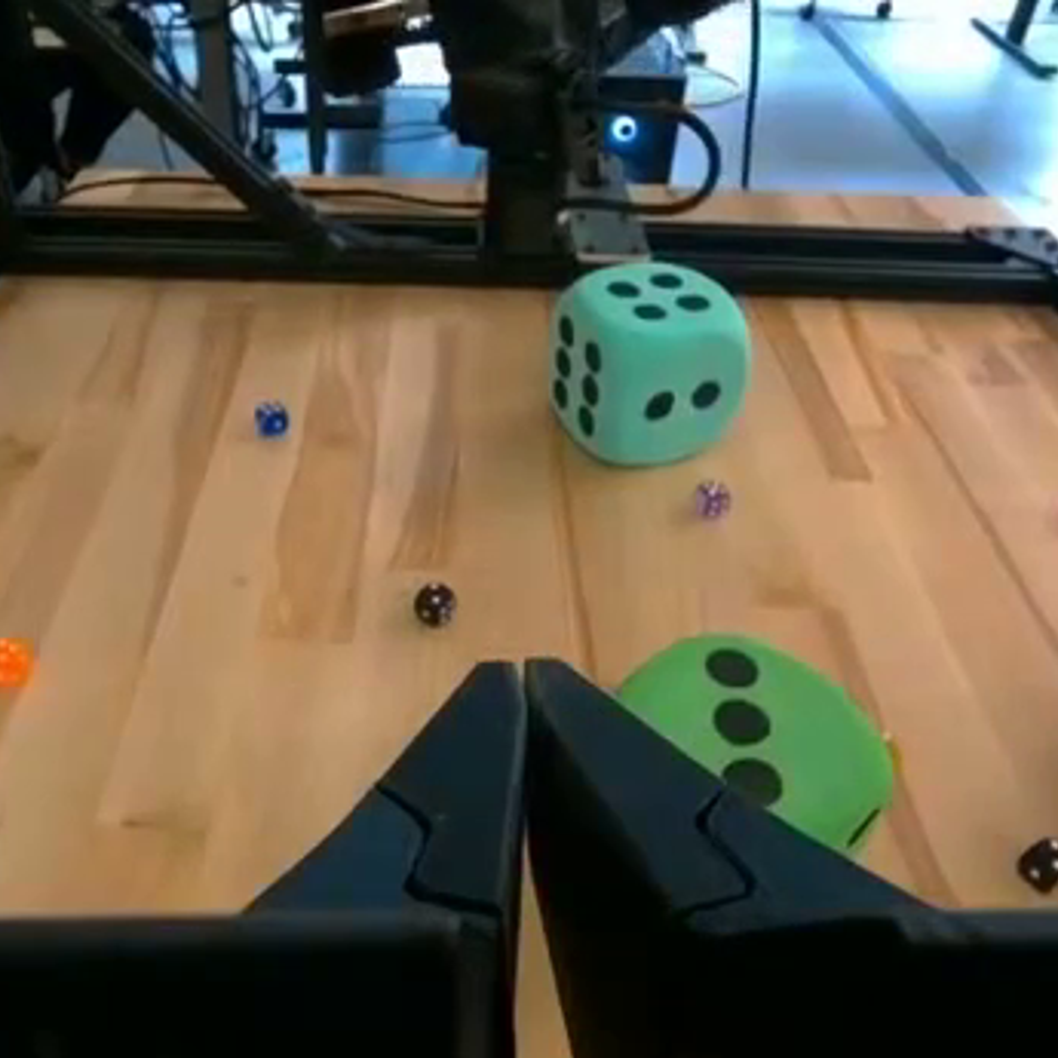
Q1. In image pixels, stepping by dx = x of the orange die @ (10,660) minus x of the turquoise die @ (651,335) moves you which way, left or right?
A1. Left.

Q2. Plotting raw top-origin pixel (x, y) centers on a standard y-up chart, which point sits nearer the chart's bottom, the turquoise die @ (651,335) or the bright green die @ (762,719)?
A2. The turquoise die.

Q3. For an arm entering from the left edge of the camera's view, which of the orange die @ (10,660) or the bright green die @ (762,719) is first in line?
A3. The orange die.

Q4. Suppose you list the objects from nearest to farthest relative to the camera. Is the bright green die @ (762,719) listed earlier than the turquoise die @ (651,335)?
A4. Yes.

Q5. Mirror this picture across its vertical midline: is the bright green die @ (762,719) now left or right of centre?
A5. Left.

